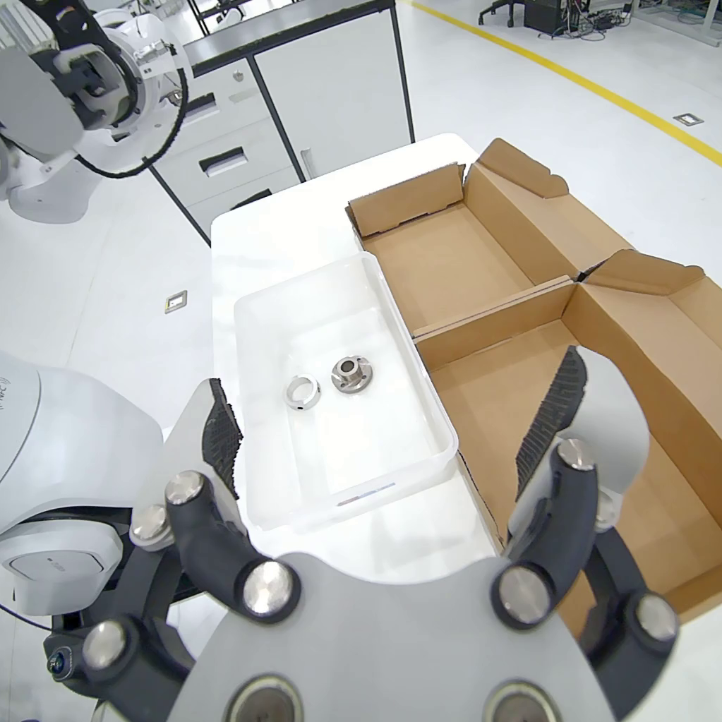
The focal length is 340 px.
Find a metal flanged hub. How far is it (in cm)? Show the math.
Location: (352, 373)
Edges: (349, 356), (354, 393)
Size in pixels = sqrt((354 - 349)^2 + (393 - 356)^2) = 37 px
Real size: about 4.8 cm
Distance = focal length * real size / size in pixels = 340 * 4.8 / 37 = 44.1 cm
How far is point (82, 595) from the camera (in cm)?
44.9
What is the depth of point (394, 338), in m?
0.481
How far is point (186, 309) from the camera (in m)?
1.604
